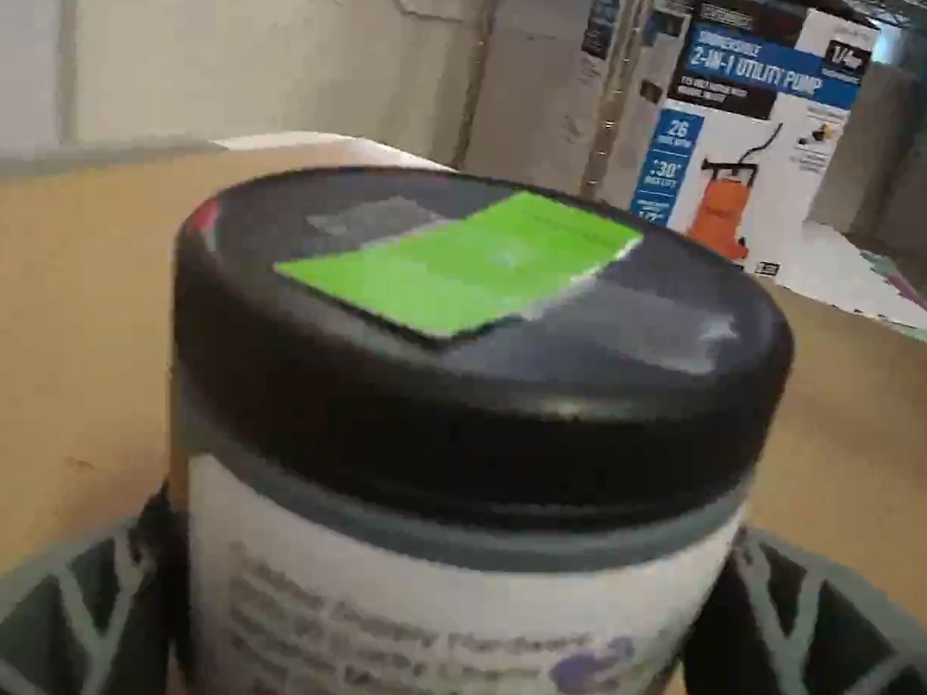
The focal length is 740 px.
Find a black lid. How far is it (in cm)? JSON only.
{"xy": [614, 408], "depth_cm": 6.2}
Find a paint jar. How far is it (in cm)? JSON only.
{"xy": [472, 413], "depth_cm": 6.0}
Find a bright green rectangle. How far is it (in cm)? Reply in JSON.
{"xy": [472, 272], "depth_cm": 7.9}
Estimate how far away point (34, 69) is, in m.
0.960
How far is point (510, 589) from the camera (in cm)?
6.6
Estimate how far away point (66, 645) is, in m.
0.078
